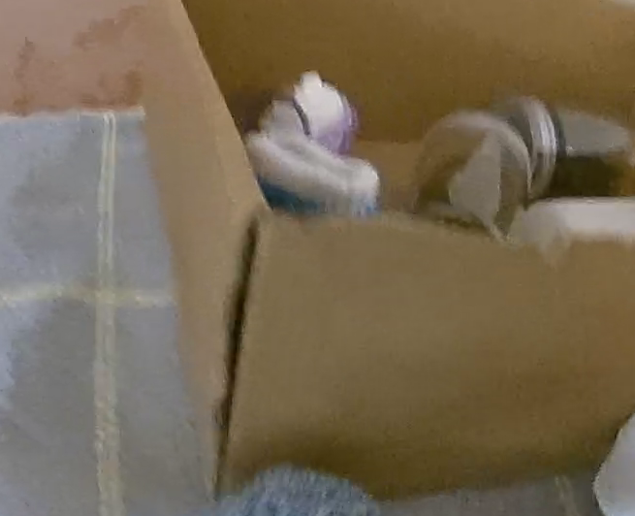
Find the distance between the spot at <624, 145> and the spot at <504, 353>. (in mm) approx 233 millimetres
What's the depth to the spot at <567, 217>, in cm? Depth: 28.8 centimetres.
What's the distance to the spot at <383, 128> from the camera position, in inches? The spot at <383, 128> sits about 14.8 inches away.
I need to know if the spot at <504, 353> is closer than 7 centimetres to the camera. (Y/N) N
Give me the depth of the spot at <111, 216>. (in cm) The depth is 29.5 centimetres.
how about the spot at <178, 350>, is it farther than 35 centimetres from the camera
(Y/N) N
